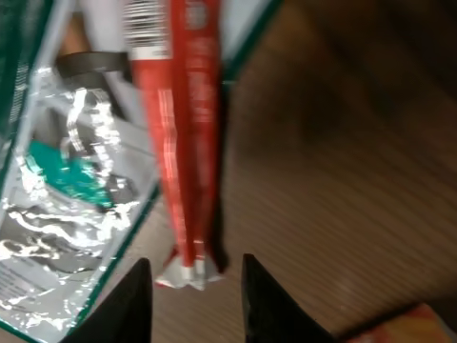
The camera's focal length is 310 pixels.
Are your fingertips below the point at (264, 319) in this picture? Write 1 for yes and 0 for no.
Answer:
0
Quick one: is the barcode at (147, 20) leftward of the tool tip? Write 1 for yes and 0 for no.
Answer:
1
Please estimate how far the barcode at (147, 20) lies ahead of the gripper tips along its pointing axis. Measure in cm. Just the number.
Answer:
4.0
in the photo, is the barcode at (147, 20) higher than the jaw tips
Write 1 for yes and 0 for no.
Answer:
1
